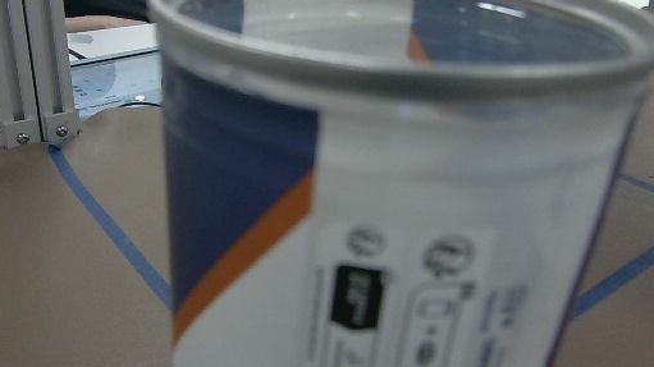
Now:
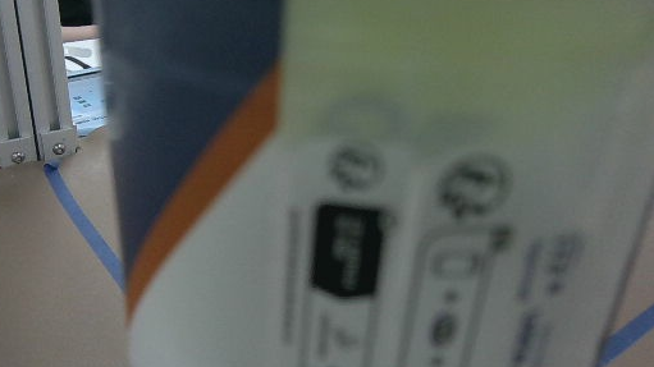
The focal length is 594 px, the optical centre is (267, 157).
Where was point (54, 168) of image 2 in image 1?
[58, 148]
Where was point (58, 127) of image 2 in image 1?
[61, 110]
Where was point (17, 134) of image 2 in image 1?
[22, 117]
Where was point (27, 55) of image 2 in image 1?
[32, 41]
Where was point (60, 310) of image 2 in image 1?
[69, 275]
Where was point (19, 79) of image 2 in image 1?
[25, 64]
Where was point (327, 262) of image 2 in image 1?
moved
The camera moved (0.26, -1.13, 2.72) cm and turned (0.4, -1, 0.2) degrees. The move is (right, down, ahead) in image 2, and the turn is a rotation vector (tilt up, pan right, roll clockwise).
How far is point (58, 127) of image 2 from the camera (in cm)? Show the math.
In image 1: (61, 110)
Lens distortion: small
Corrected for the turn = (61, 110) rotated by (-0.4, 1, -0.2) degrees = (72, 115)
Disparity in x = 72 - 58 = 14 px
Pixels from centre = 72 - 267 = -195 px
Depth = (focal length * move right - pixels from centre * move ahead) / disparity = (594 * 0.26 - (-195) * 2.72) / 14 = (154.44 - (-530.4)) / 14 = 684.84 / 14 = 48.9 cm
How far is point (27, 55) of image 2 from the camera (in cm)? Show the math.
In image 1: (32, 41)
Lens distortion: small
Corrected for the turn = (32, 41) rotated by (-0.4, 1, -0.2) degrees = (44, 47)
Disparity in x = 44 - 27 = 17 px
Pixels from centre = 44 - 267 = -223 px
Depth = (focal length * move right - pixels from centre * move ahead) / disparity = (594 * 0.26 - (-223) * 2.72) / 17 = (154.44 - (-606.56)) / 17 = 761 / 17 = 44.8 cm
